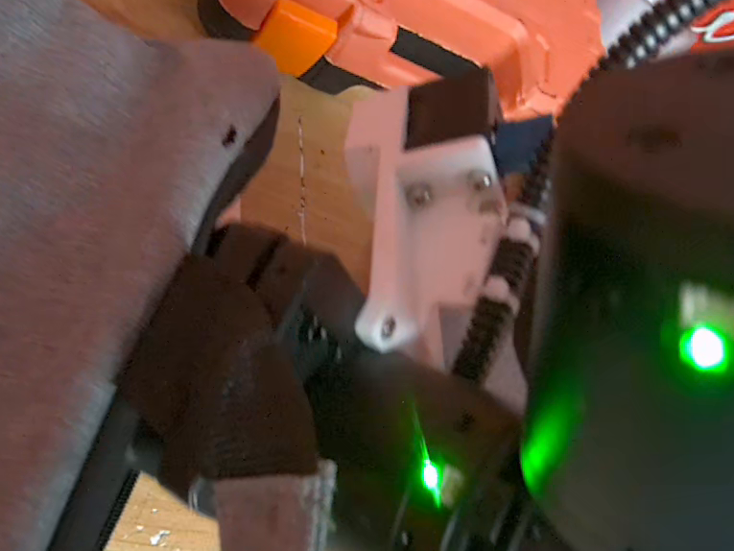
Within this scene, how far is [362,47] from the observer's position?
33.6cm

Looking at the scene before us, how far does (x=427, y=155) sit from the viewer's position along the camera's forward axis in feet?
0.685

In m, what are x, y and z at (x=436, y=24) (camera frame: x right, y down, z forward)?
(0.031, -0.118, 0.362)

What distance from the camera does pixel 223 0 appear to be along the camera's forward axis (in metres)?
0.314

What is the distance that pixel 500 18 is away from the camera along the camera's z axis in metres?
0.401

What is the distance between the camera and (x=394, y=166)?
21.0cm

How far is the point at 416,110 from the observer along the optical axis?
21.9 centimetres

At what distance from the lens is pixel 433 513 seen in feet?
0.489

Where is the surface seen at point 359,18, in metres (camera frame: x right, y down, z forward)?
(-0.007, -0.111, 0.327)

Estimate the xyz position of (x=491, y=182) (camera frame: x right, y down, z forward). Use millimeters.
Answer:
(36, -25, 210)

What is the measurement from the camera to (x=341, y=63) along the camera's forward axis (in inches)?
13.40

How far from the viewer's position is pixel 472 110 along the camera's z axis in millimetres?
214
